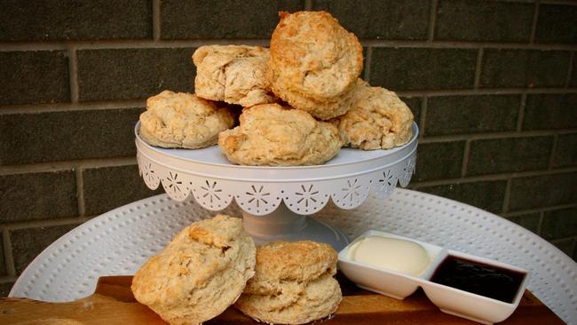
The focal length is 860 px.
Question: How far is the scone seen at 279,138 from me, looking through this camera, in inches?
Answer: It's roughly 24.2 in from the lens.

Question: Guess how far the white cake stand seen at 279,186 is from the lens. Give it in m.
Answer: Roughly 0.615 m from the viewpoint.

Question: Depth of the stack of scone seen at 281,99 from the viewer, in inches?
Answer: Around 26.2 in.

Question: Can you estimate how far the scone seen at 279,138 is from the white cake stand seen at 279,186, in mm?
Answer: roughly 35 mm

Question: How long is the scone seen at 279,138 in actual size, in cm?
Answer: It comes to about 8.8 cm.

